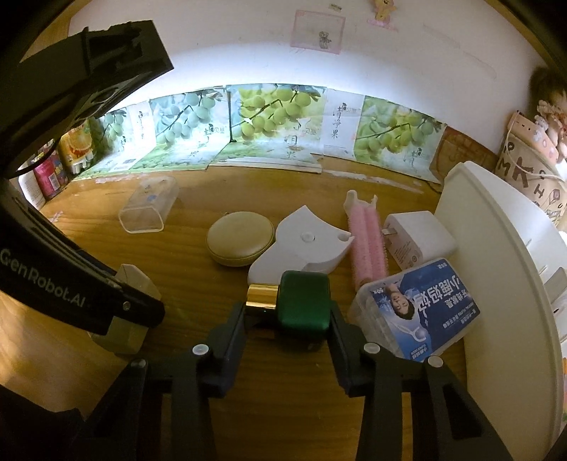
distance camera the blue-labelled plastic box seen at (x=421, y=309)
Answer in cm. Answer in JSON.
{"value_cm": 10.7}
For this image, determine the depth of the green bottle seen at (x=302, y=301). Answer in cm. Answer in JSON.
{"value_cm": 10.3}
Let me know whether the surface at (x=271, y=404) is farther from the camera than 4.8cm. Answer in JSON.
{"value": true}
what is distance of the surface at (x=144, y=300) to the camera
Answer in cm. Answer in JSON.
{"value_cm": 9.7}
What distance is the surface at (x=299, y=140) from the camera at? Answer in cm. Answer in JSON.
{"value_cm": 32.9}
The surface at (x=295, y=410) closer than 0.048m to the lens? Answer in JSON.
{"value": false}
